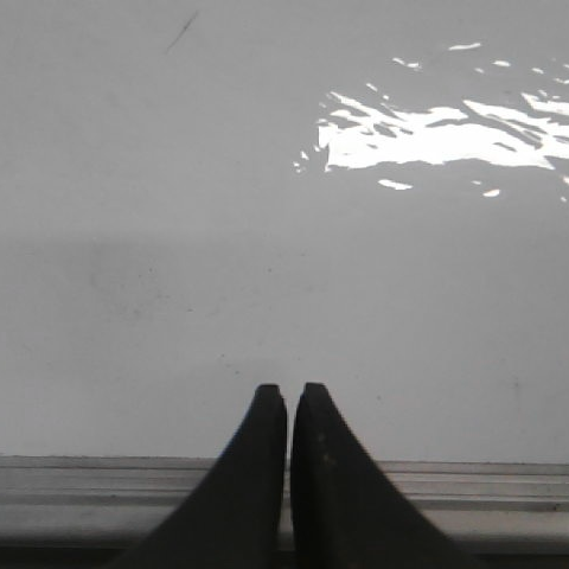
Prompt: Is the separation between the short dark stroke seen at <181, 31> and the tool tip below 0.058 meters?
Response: no

